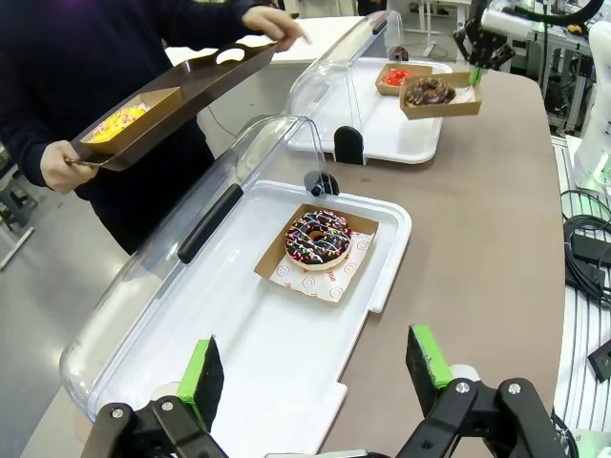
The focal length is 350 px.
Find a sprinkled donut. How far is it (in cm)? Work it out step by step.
Location: (317, 243)
Endpoints: (285, 239), (350, 239)
Size in the image = 350 − 285 = 65 px
Real size ≈ 9.1 cm
Distance = focal length × real size / size in the image = 350 × 9.1 / 65 = 49.0 cm
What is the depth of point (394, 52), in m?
0.854
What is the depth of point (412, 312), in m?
0.419
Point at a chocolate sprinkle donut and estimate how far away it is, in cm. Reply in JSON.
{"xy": [431, 91], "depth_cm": 55.8}
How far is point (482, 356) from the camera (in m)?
0.361
